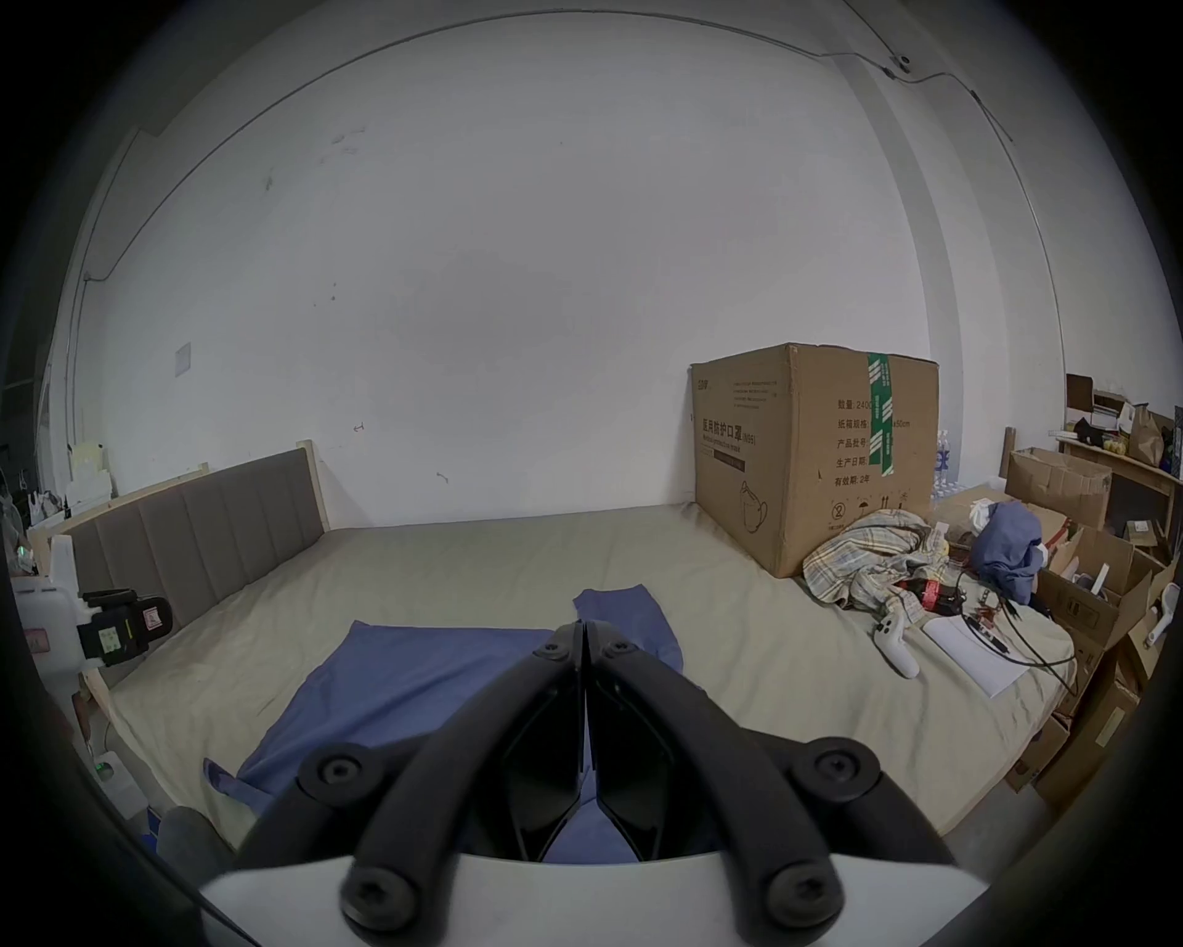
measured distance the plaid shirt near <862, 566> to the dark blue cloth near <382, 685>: 880 millimeters
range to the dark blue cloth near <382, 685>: 416 millimeters
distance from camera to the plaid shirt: 543 millimeters
